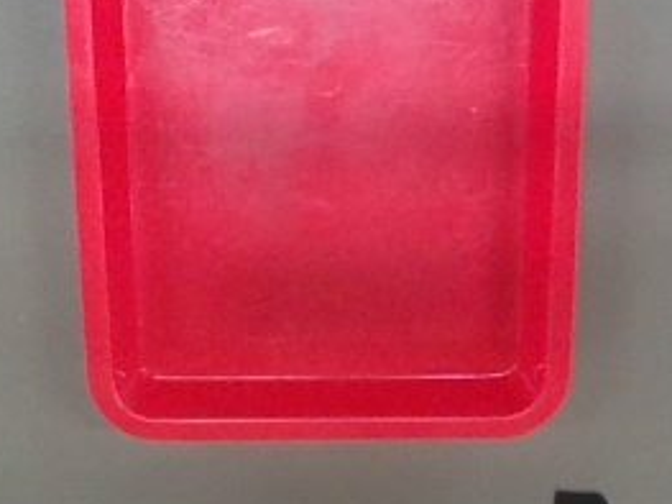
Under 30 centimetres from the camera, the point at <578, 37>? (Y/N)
N
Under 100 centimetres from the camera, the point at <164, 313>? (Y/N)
Y
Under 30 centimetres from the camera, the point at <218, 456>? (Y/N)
N
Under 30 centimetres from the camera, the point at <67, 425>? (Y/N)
N
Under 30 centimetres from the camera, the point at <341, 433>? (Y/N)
N
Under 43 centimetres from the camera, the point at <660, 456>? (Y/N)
N
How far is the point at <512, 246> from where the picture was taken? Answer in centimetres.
55.6
